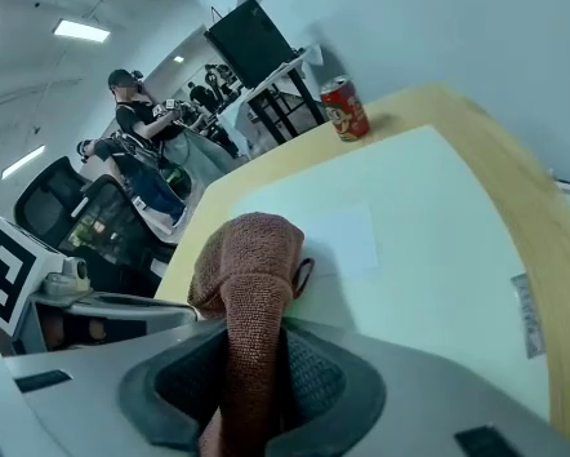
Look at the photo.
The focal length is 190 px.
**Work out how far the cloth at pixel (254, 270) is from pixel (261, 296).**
0.6 inches

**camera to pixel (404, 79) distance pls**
30.5 inches

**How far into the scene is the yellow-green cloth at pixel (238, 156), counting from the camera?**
I can't find the yellow-green cloth in this picture.

